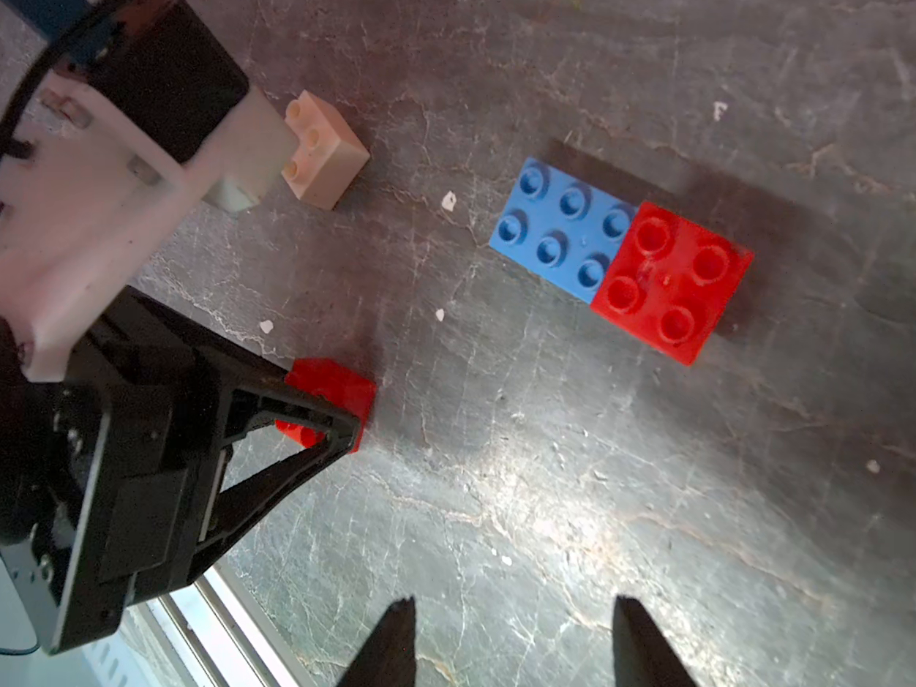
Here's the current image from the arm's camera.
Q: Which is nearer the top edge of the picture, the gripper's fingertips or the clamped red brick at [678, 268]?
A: The clamped red brick at [678, 268]
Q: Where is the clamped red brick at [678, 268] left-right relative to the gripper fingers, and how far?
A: Right: 4.4 cm
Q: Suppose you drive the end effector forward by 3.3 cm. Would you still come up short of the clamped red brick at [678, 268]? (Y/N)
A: Y
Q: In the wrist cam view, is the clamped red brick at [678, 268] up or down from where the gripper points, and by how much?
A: Up: 4.8 cm
